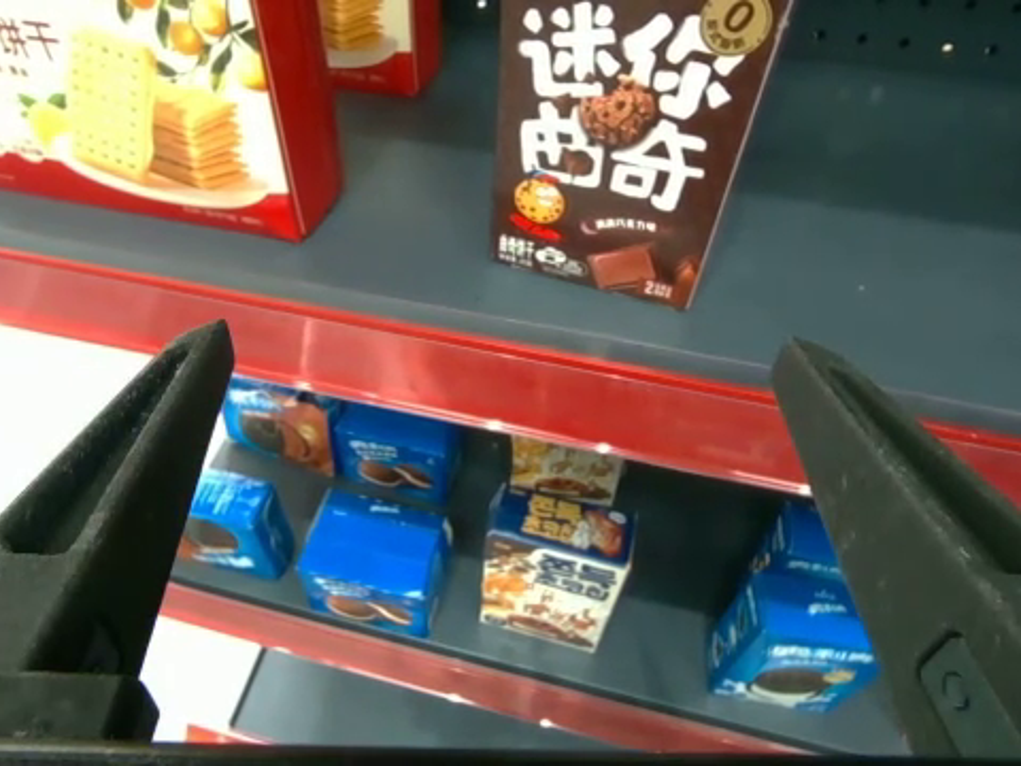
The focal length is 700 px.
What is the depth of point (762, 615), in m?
0.482
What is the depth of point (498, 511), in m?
0.499
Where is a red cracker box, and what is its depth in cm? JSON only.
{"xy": [128, 105], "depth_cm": 28.1}
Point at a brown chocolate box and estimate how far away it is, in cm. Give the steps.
Location: (632, 75)
Opposite edges: (498, 144), (738, 154)
Span in pixels = sqrt((738 - 498)^2 + (154 - 144)^2) = 240 px
Actual span ≈ 8.3 cm
Depth = focal length * actual span / span in pixels = 700 * 8.3 / 240 = 24.2 cm
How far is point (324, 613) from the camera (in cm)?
59.0
